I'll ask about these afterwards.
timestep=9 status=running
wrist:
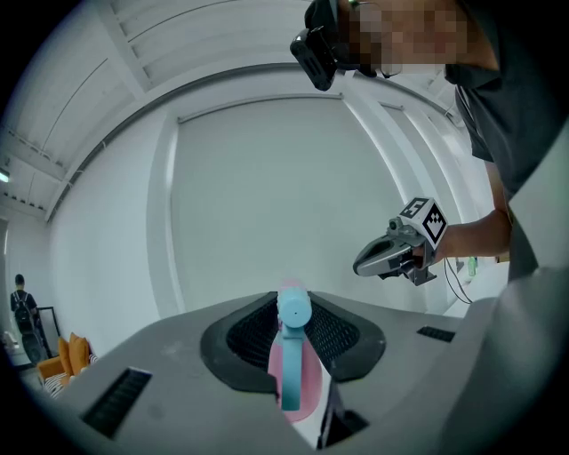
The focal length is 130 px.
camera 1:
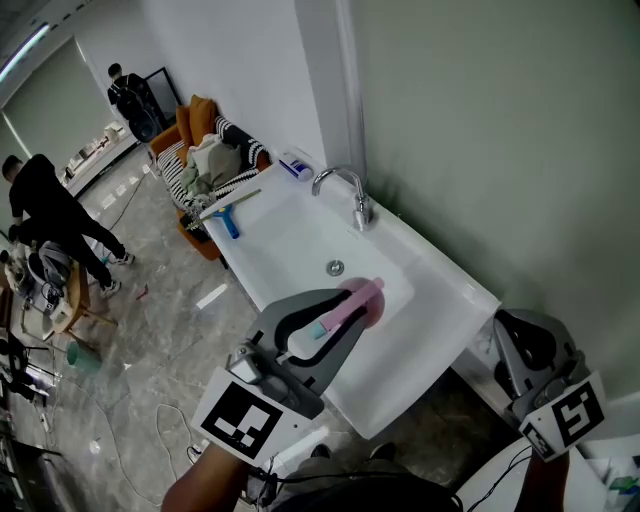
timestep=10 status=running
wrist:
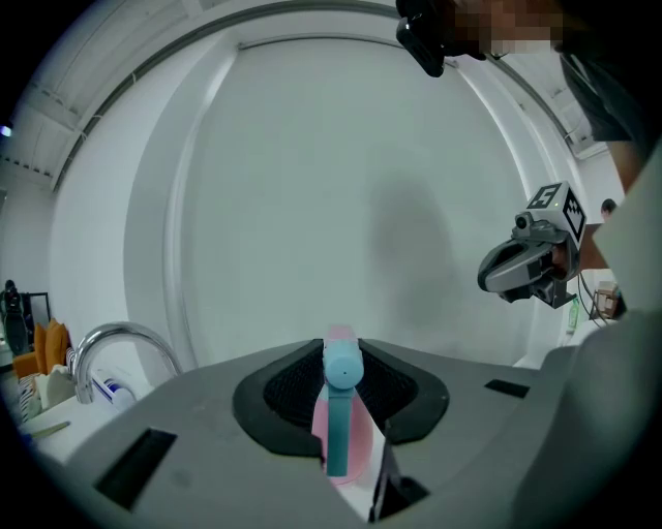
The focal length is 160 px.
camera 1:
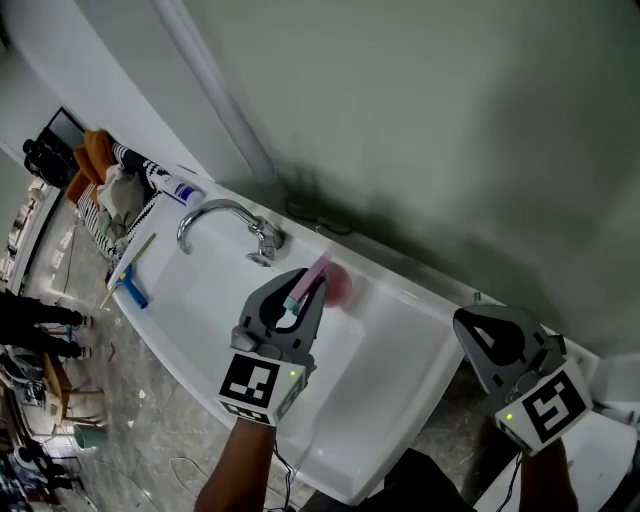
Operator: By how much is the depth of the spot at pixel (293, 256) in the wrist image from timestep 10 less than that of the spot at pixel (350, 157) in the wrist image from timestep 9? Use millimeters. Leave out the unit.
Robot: 417
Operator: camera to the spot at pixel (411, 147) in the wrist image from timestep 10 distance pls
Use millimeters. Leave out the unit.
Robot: 414
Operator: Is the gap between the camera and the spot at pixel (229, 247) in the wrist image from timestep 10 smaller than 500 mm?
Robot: yes
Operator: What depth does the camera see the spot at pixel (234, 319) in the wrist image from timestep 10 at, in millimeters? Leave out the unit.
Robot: 377
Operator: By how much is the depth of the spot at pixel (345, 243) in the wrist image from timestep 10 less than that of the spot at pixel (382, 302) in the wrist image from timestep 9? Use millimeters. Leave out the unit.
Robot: 232
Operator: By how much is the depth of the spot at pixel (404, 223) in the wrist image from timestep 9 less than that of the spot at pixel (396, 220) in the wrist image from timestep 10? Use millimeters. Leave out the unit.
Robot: 190
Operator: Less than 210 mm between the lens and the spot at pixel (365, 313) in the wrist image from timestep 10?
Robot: no
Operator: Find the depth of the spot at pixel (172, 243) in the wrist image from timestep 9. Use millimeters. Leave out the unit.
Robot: 633
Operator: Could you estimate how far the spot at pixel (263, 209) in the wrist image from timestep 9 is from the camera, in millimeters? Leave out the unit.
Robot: 698
